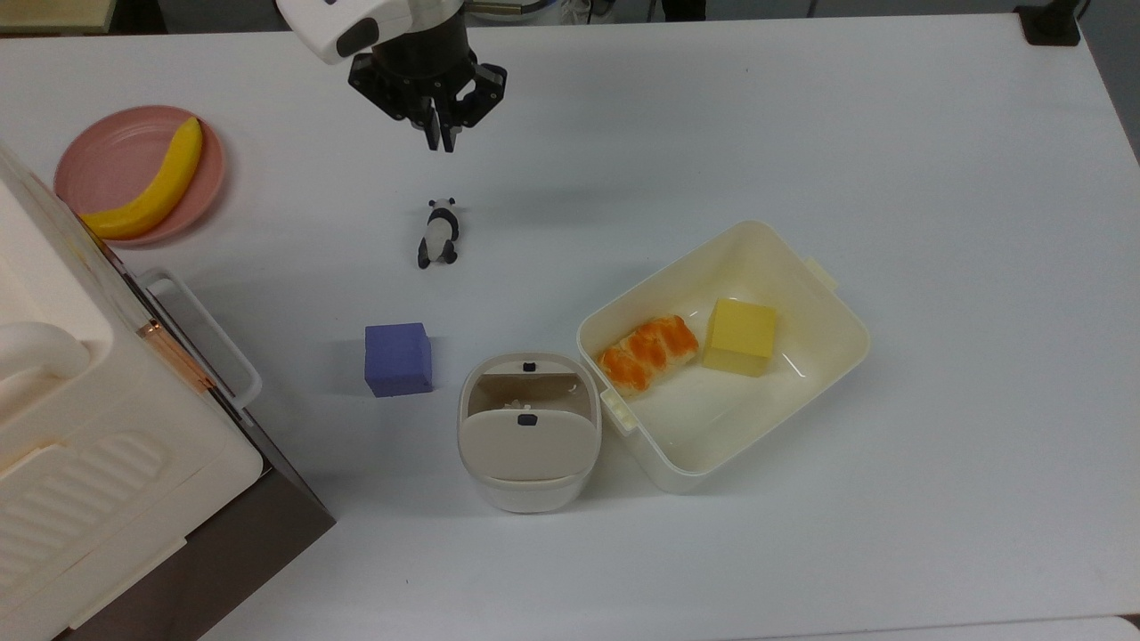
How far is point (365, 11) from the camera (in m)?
0.52
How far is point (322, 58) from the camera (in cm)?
53.0
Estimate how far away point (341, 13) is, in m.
0.52
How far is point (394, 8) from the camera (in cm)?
52.6
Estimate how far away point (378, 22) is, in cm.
53.2
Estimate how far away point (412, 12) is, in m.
0.54
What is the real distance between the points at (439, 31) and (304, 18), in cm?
9.4
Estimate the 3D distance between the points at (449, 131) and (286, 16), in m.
0.20
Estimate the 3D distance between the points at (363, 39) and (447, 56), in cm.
7.8
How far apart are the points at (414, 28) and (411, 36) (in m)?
0.02
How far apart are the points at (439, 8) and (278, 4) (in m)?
0.11
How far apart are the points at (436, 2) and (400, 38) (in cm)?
4.5
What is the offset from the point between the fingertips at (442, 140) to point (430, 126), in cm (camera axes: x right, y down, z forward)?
-0.6, -0.6, -2.6
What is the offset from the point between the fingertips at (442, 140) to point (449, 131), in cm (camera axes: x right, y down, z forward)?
1.1, -0.1, -2.9
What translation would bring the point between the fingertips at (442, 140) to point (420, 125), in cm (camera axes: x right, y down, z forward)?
-1.5, -0.6, -2.8
